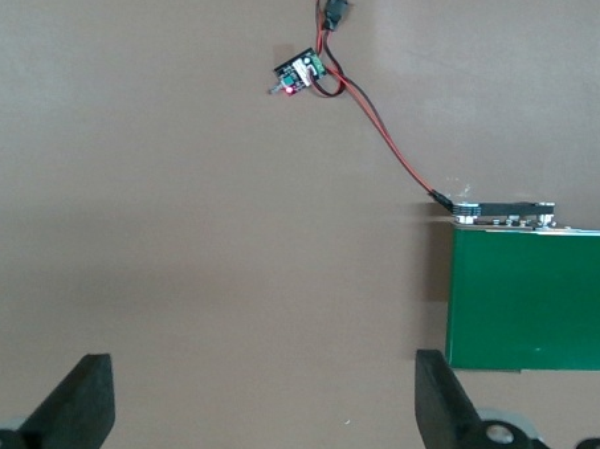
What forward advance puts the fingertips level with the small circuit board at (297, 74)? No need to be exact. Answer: 42 cm.
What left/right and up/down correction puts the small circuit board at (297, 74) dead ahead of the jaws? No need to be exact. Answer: Right 1 cm; up 13 cm.
